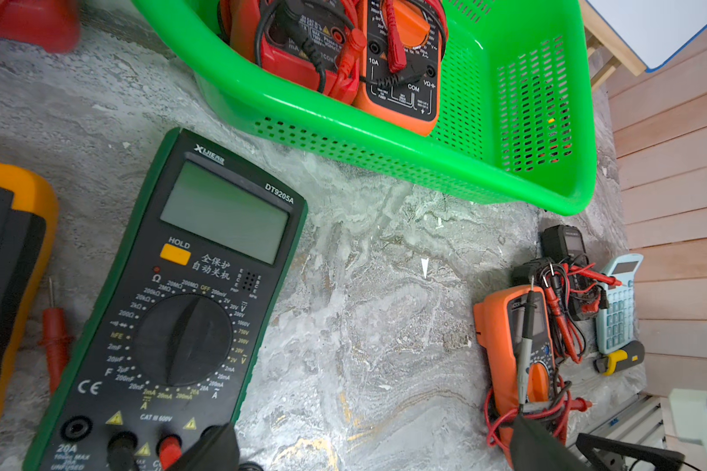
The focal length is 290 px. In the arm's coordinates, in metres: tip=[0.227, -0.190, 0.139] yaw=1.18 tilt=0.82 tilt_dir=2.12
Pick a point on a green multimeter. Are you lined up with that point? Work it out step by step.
Green multimeter: at (176, 317)
Spot straight below the gripper: (274, 373)
Offset right in the image ≈ -0.059 m
Offset up in the image ≈ 0.035 m
Image right, in the arm's axes = (cos(yaw), sin(yaw)) = (cos(1.18), sin(1.18)) = (0.381, 0.925)
Image up, in the arm's axes = (-sin(yaw), cos(yaw)) = (-0.925, 0.381)
Move = offset right × image right + offset up × image up = -0.059 × (0.381, 0.925) + 0.035 × (-0.925, 0.381) = (-0.055, -0.041) m
Goal = tip + move = (0.227, -0.190) + (-0.055, -0.041) = (0.172, -0.231) m
Distance to move = √((-0.055)² + (-0.041)²) = 0.069 m
Lined up (within 0.02 m)? 0.069 ≥ 0.02, so no
